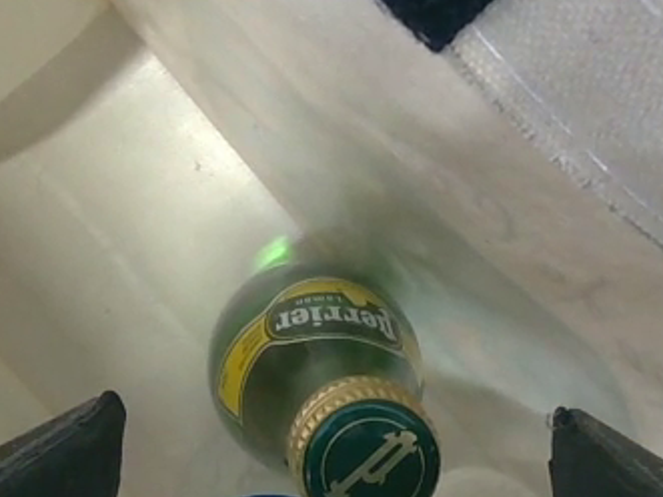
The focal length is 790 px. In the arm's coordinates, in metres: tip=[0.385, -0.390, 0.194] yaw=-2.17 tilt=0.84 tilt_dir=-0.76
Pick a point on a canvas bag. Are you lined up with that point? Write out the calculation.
Canvas bag: pixel (619, 243)
Where the gripper would land, going straight down: (334, 420)
Error right in the picture ≈ 0.031 m
Error up in the picture ≈ 0.032 m
Picture right, in the arm's axes = (cos(yaw), sin(yaw)) = (cos(-2.17), sin(-2.17)) = (-0.564, -0.826)
Picture up, in the arm's axes = (-sin(yaw), cos(yaw)) = (0.826, -0.564)
Move = error right × picture right + error up × picture up = 0.031 × (-0.564, -0.826) + 0.032 × (0.826, -0.564) = (0.009, -0.044) m
Goal = tip + move = (0.385, -0.390) + (0.009, -0.044) = (0.394, -0.434) m
Distance to move = √(0.009² + (-0.044)²) = 0.045 m
Lined up (within 0.02 m)? 0.045 ≥ 0.02, so no
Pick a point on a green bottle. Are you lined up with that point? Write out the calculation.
Green bottle: pixel (313, 353)
Where the gripper would land, going straight down: (334, 420)
Error right in the picture ≈ 0.000 m
Error up in the picture ≈ 0.009 m
Picture right, in the arm's axes = (cos(yaw), sin(yaw)) = (cos(-2.17), sin(-2.17)) = (-0.564, -0.826)
Picture up, in the arm's axes = (-sin(yaw), cos(yaw)) = (0.826, -0.564)
Move = error right × picture right + error up × picture up = 0.000 × (-0.564, -0.826) + 0.009 × (0.826, -0.564) = (0.007, -0.005) m
Goal = tip + move = (0.385, -0.390) + (0.007, -0.005) = (0.392, -0.395) m
Distance to move = √(0.007² + (-0.005)²) = 0.009 m
Lined up (within 0.02 m)? 0.009 < 0.02, so yes
